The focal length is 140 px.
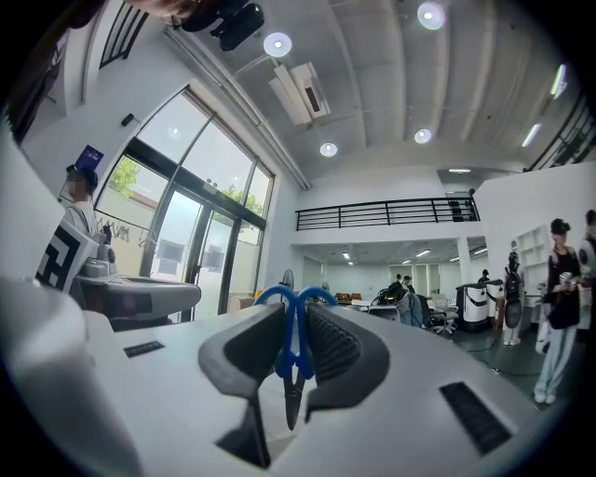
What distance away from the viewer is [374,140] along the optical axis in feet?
13.381

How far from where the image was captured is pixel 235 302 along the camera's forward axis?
2.475 m

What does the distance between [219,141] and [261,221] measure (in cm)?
226.8

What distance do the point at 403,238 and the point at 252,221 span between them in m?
4.035

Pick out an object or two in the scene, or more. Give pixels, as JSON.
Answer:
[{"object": "scissors", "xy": [291, 346]}]

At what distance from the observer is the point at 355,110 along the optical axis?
3.198m

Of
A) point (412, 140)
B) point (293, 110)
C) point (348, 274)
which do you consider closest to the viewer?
point (293, 110)

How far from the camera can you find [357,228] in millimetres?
3950

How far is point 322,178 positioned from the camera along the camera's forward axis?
5.098 meters

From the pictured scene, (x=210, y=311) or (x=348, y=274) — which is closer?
(x=210, y=311)

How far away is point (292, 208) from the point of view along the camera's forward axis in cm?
493.6

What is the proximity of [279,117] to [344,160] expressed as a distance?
2.753m

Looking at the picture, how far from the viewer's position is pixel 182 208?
1952 millimetres

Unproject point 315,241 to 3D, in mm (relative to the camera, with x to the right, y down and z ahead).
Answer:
(500, 181, 4415)

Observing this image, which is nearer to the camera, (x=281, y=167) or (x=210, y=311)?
(x=210, y=311)

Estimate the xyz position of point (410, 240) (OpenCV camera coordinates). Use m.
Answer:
(3.002, 0.130, 3.240)

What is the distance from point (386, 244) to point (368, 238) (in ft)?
2.466

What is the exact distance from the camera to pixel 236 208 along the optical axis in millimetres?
2996
